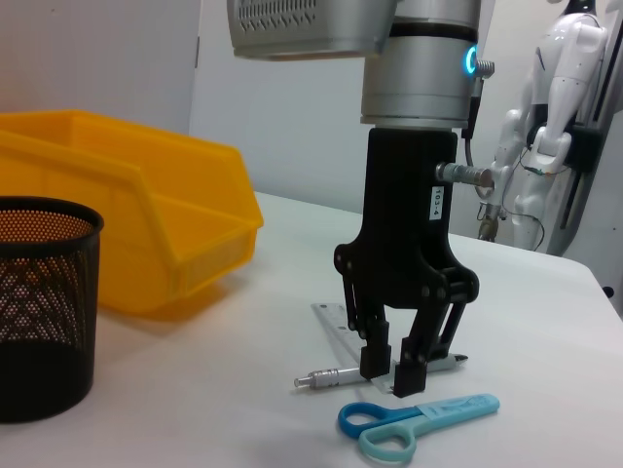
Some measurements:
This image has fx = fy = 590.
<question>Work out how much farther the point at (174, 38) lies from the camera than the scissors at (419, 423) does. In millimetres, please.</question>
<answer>442</answer>
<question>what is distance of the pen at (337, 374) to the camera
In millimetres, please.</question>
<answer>404</answer>
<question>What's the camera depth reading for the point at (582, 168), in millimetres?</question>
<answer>1857</answer>
